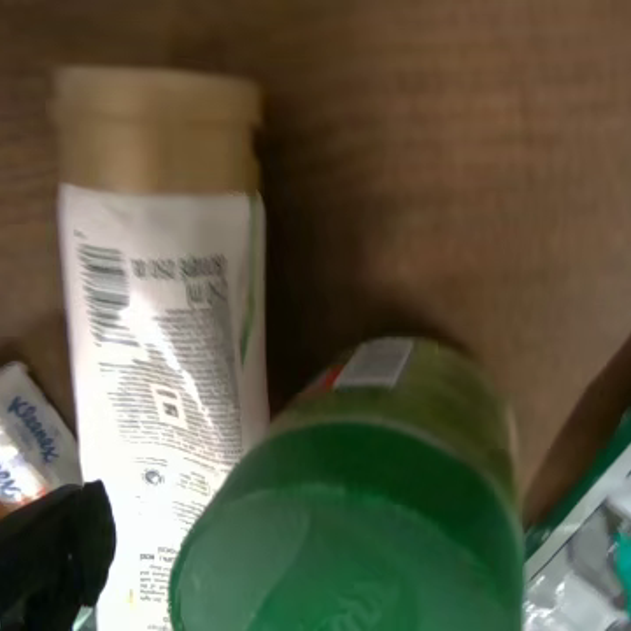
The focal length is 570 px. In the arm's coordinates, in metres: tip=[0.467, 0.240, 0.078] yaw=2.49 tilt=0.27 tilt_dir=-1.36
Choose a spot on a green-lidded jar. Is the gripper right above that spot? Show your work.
Green-lidded jar: pixel (356, 533)
Going straight down, the gripper lands at: (375, 522)
Offset right in the picture: about -0.001 m
Offset up in the picture: about 0.002 m
Picture right, in the arm's axes = (cos(yaw), sin(yaw)) = (cos(2.49), sin(2.49)) = (-0.795, 0.606)
Picture up, in the arm's axes = (-sin(yaw), cos(yaw)) = (-0.606, -0.795)
Move = offset right * picture right + offset up * picture up = -0.001 * (-0.795, 0.606) + 0.002 * (-0.606, -0.795) = (0.000, -0.002) m
New position = tip + move = (0.467, 0.240) + (0.000, -0.002) = (0.467, 0.238) m
Length of the move = sqrt(0.000^2 + (-0.002)^2) = 0.002 m
Lined up (within 0.02 m)? 0.002 < 0.02, so yes
